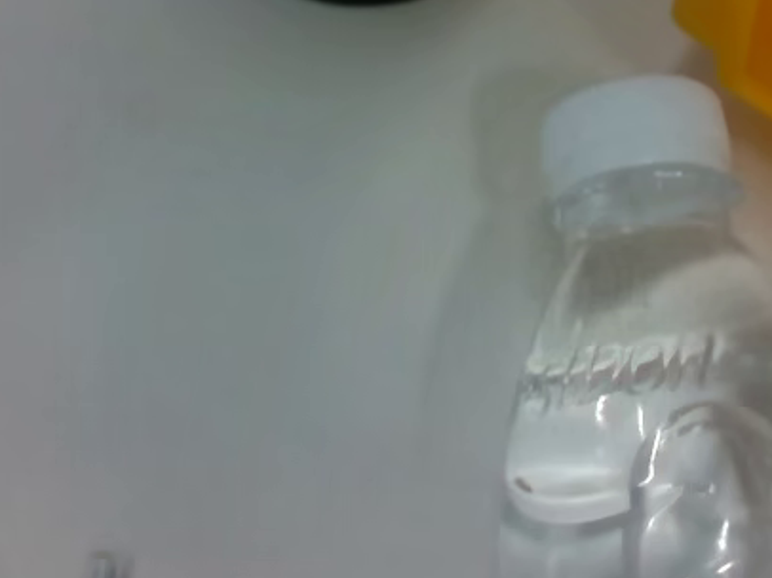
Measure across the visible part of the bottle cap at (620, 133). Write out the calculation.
Actual size ≈ 3.1 cm
Edge pixels: (542, 147), (724, 116)
Size in pixels = sqrt((724 - 542)^2 + (147 - 116)^2) = 185 px
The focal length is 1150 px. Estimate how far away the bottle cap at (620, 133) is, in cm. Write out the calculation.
Depth = focal length * actual size / size in pixels = 1150 * 3.1 / 185 = 19.3 cm
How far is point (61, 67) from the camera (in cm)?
24.8
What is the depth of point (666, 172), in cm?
19.1
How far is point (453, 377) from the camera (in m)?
0.217
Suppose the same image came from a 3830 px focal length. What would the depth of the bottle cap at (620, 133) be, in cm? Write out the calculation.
Depth = focal length * actual size / size in pixels = 3830 * 3.1 / 185 = 64.2 cm
